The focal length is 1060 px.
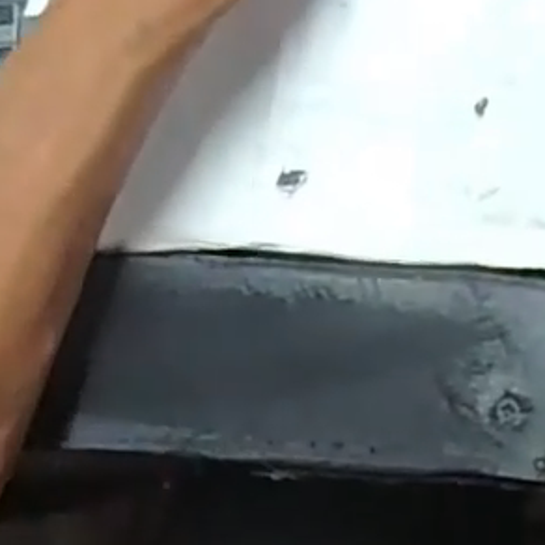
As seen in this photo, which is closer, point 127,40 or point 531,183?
point 127,40

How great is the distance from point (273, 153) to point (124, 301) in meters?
0.06

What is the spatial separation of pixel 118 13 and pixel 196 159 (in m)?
0.07

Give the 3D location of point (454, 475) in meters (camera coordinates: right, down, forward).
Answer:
(0.051, 0.057, 0.292)

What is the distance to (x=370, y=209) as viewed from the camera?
31.5 centimetres

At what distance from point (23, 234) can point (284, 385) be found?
0.09 metres

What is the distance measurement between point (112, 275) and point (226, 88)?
2.67 inches

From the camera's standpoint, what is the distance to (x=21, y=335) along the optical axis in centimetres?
25.6

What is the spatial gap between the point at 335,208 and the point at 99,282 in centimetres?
7.2

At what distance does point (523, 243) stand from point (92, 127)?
0.419 feet

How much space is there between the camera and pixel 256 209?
316 mm

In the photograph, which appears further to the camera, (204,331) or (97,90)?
(204,331)

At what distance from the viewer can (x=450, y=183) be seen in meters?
0.32

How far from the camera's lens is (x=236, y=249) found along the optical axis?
0.31 metres

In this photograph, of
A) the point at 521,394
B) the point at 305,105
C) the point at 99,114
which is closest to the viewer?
the point at 99,114

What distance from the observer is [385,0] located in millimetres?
330

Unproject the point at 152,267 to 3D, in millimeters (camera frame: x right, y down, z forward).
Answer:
(-35, -1, 312)

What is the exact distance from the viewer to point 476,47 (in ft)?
1.06

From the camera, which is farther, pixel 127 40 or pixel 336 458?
pixel 336 458

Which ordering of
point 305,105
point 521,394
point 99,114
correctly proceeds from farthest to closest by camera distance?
point 305,105, point 521,394, point 99,114

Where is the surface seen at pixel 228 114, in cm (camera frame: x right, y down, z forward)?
(-1.3, -4.7, 32.9)

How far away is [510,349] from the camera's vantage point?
294mm

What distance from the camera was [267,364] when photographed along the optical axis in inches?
11.85
